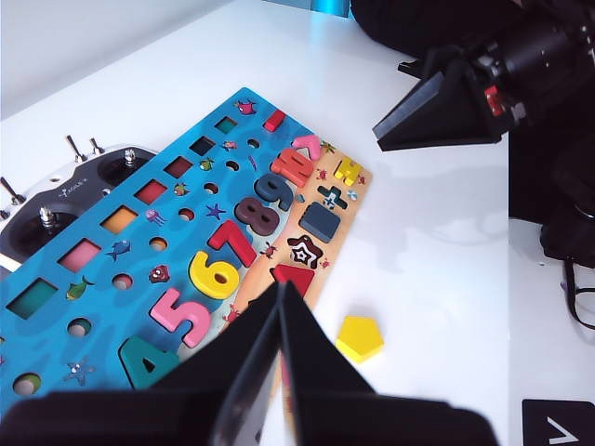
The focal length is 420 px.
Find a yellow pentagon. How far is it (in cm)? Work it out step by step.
Location: (358, 341)
Edges: (340, 330), (381, 346)
Size in the image = sqrt((381 - 340)^2 + (346 - 330)^2) = 44 px
Physical size ≈ 3.3 cm
Distance from the camera = focal length * physical size / size in the image = 420 * 3.3 / 44 = 31.5 cm
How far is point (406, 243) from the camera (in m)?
0.43
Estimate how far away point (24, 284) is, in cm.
26.9
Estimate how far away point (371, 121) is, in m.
0.60
